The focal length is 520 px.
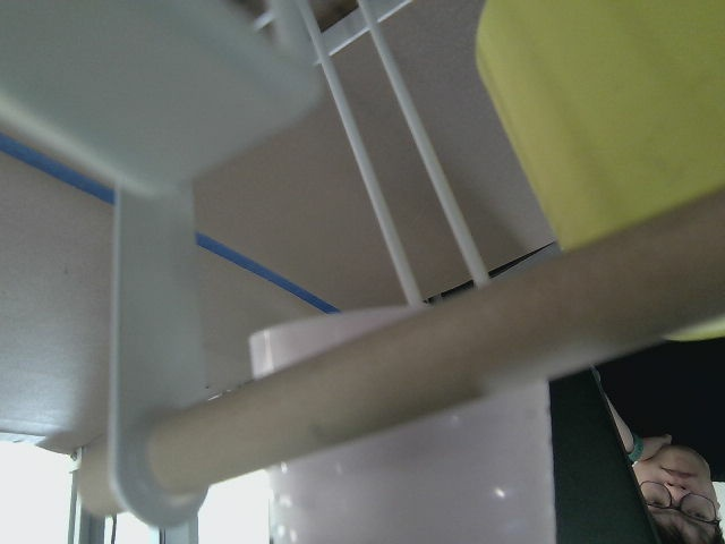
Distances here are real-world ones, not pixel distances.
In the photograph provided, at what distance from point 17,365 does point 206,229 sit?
226mm

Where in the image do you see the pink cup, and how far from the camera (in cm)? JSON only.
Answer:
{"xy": [407, 443], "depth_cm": 8.2}

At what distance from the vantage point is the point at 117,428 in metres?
0.081

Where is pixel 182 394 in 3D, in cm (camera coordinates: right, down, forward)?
(-3.3, 2.3, 9.5)

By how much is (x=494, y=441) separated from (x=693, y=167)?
0.057 m

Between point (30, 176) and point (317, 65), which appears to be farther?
point (30, 176)

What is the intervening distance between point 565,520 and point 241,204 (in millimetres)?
351

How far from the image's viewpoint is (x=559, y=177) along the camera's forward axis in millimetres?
115

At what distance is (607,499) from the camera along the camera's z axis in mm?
399

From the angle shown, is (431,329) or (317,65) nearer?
(431,329)

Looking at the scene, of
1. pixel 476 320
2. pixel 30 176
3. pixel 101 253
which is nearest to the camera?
pixel 476 320

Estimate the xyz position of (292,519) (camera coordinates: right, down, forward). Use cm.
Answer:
(-1.2, 4.3, 9.1)

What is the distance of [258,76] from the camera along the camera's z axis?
8.5 cm

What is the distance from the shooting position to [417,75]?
240 millimetres

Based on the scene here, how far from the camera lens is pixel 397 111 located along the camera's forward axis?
0.256 m

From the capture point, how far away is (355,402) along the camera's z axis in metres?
0.067

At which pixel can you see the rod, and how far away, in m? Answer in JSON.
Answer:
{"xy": [374, 387], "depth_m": 0.066}

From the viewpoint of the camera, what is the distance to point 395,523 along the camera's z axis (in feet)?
0.266

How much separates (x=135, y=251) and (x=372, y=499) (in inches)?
2.48
